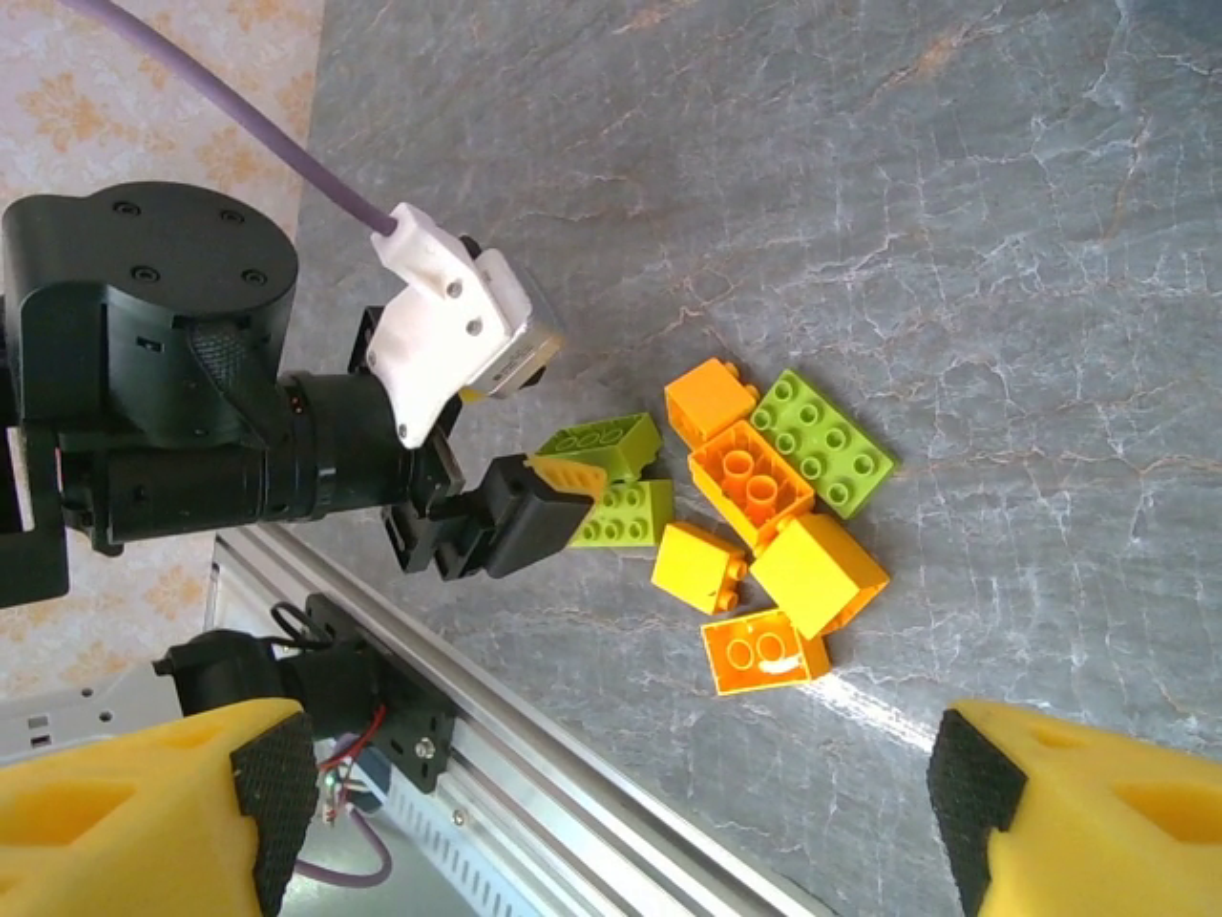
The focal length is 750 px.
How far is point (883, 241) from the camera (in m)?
0.308
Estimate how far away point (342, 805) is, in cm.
56.0
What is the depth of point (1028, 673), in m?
0.271
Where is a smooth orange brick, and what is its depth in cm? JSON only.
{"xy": [707, 400], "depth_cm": 33.8}
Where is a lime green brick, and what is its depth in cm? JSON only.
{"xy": [621, 444], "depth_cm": 36.0}
